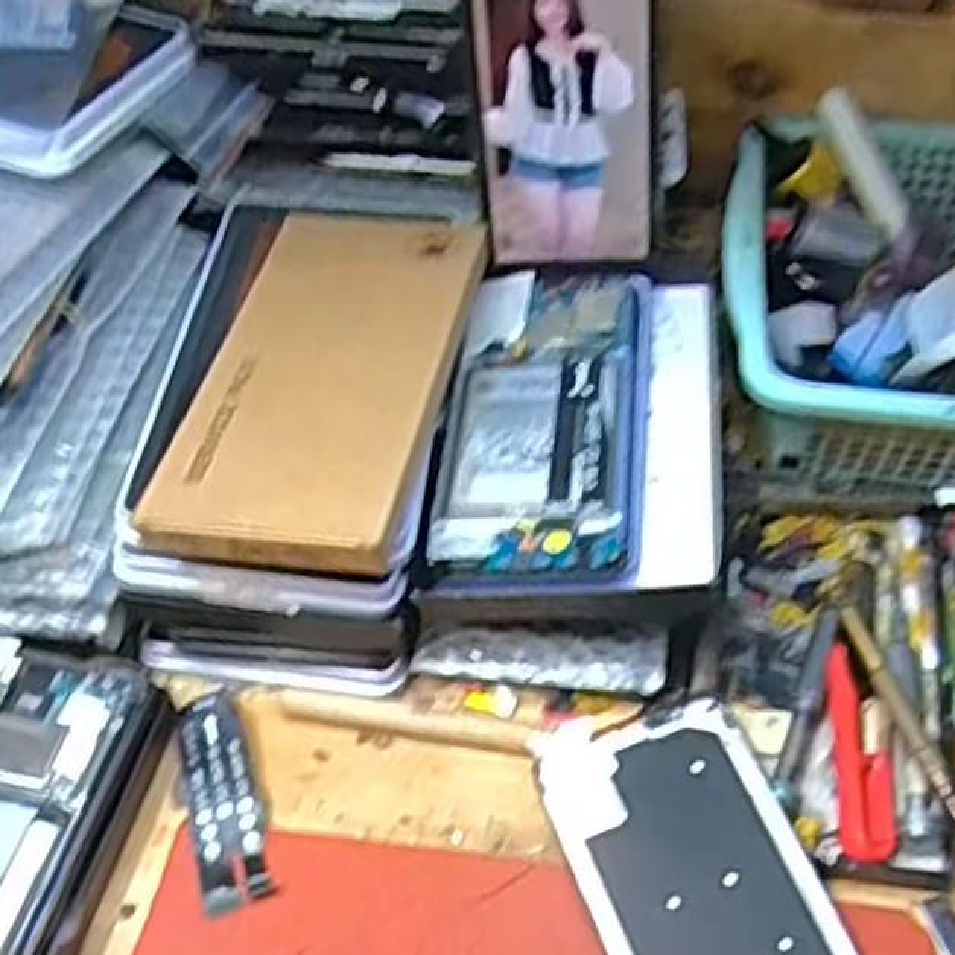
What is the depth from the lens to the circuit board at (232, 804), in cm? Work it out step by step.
Edges: (204, 697), (241, 906)
Real size across the line of sight ≈ 7.5 cm
Size in pixels = √((241 − 204)² + (906 − 697)²) = 212 px
Focal length ≈ 1190 px
Distance from the camera = focal length × real size ÷ size in pixels = 1190 × 7.5 ÷ 212 = 42.1 cm
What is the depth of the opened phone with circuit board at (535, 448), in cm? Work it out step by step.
Edges: (557, 272), (525, 581)
Real size across the line of sight ≈ 11.7 cm
Size in pixels = √((557 − 525)² + (581 − 272)²) = 311 px
Distance from the camera = focal length × real size ÷ size in pixels = 1190 × 11.7 ÷ 311 = 44.8 cm
